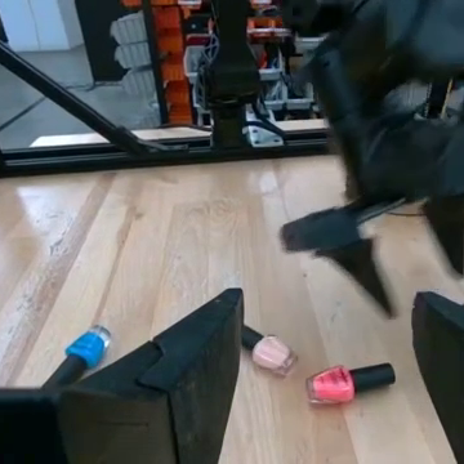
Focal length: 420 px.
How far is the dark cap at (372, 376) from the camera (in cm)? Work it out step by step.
Physical size: about 3.0 cm
Edge pixels: (353, 381), (393, 371)
Size in the image = sqrt((393 - 353)^2 + (381 - 371)^2) = 41 px
Distance = focal length * physical size / size in the image = 420 * 3.0 / 41 = 30.7 cm
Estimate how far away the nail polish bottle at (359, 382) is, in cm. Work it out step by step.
Physical size: about 6.2 cm
Edge pixels: (307, 388), (394, 379)
Size in the image = sqrt((394 - 307)^2 + (388 - 379)^2) = 87 px
Distance = focal length * physical size / size in the image = 420 * 6.2 / 87 = 29.9 cm
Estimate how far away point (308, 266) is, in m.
0.42
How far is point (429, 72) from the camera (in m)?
0.24
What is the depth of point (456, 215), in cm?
33.0
